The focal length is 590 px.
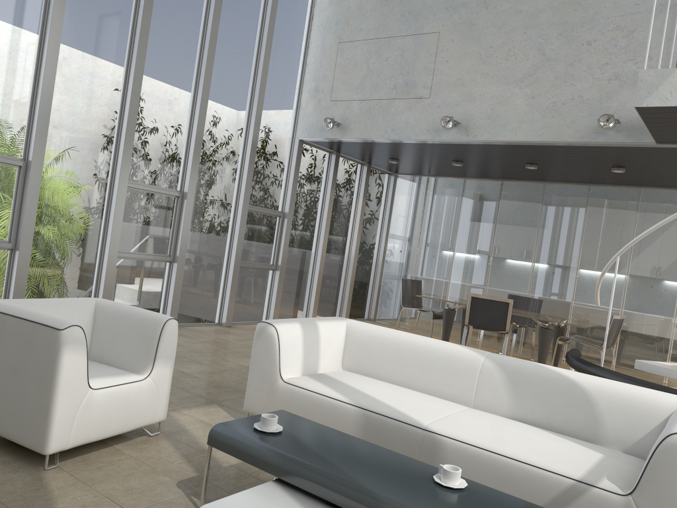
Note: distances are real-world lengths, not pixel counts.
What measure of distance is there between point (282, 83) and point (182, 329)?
143 inches

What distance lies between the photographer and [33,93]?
5441mm

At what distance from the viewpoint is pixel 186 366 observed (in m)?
5.22

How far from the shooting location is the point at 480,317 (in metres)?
7.19

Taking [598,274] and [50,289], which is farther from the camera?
[598,274]

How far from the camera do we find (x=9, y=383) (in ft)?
9.39

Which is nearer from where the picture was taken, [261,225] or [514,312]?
[514,312]

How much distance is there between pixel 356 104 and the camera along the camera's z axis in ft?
25.7

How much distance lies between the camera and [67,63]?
5.67 metres

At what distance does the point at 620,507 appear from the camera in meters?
2.54

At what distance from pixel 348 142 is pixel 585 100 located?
3150 millimetres

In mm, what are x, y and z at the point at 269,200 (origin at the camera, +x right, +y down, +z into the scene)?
(-965, -744, 8191)

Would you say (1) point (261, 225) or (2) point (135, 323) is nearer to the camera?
(2) point (135, 323)

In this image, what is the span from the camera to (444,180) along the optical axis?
1002 centimetres

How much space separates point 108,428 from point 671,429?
2.68 meters

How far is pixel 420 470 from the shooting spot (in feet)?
7.90

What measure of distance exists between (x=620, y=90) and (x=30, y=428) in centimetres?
589

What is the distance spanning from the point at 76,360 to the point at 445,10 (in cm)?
613

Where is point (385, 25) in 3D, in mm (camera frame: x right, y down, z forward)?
(608, -2981, 7651)

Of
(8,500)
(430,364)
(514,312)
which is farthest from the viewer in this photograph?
(514,312)

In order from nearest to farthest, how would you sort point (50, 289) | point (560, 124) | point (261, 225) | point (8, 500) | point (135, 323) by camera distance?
1. point (8, 500)
2. point (135, 323)
3. point (50, 289)
4. point (560, 124)
5. point (261, 225)

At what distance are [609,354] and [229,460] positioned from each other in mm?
6812

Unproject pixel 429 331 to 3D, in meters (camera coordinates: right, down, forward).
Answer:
(1.55, 1.31, 9.99)
